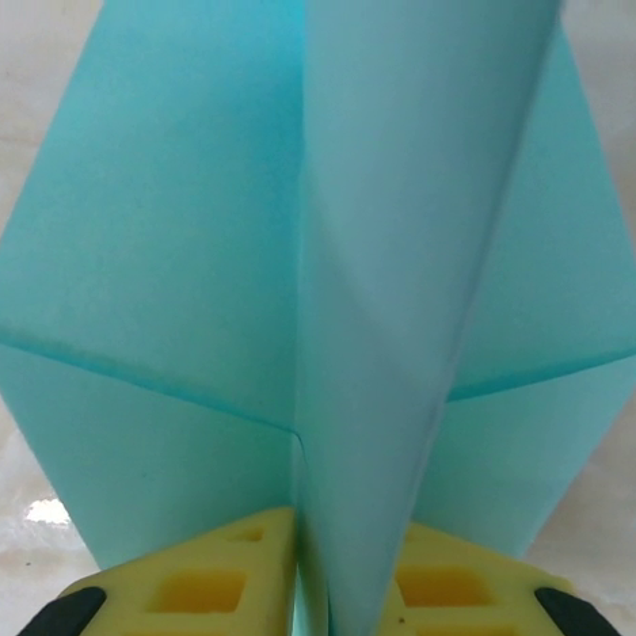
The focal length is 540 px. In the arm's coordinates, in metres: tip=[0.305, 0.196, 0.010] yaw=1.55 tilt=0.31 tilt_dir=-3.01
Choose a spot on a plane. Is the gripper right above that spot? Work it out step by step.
Plane: at (212, 271)
Spot straight below the gripper: (322, 532)
Offset right in the image ≈ -0.019 m
Offset up in the image ≈ 0.046 m
Image right, in the arm's axes = (cos(yaw), sin(yaw)) = (cos(1.55), sin(1.55)) = (0.021, 1.000)
Image up, in the arm's axes = (-sin(yaw), cos(yaw)) = (-1.000, 0.021)
Move = offset right × image right + offset up × image up = -0.019 × (0.021, 1.000) + 0.046 × (-1.000, 0.021) = (-0.046, -0.018) m
Target = tip + move = (0.305, 0.196) + (-0.046, -0.018) = (0.259, 0.178) m
Distance to move = √((-0.046)² + (-0.018)²) = 0.049 m
Lined up (within 0.02 m)? 0.049 ≥ 0.02, so no
